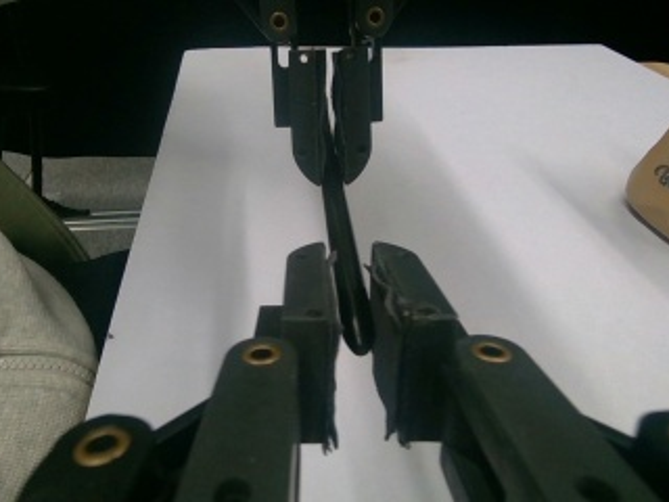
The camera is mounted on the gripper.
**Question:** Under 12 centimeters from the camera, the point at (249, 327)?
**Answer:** no

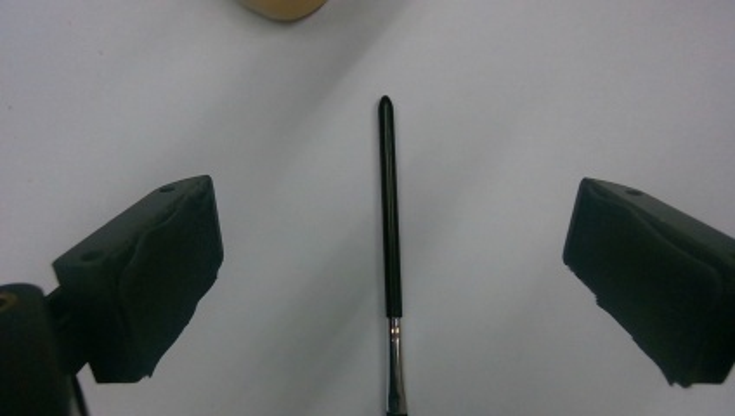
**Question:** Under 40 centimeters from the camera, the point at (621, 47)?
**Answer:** yes

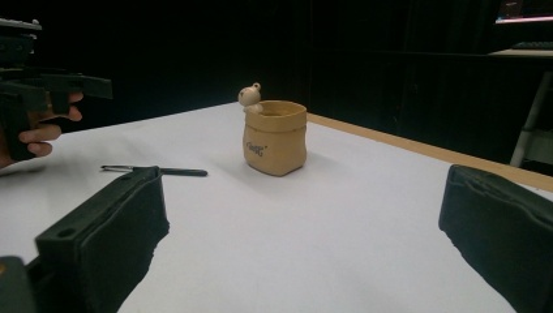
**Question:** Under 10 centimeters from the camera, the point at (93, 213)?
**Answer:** yes

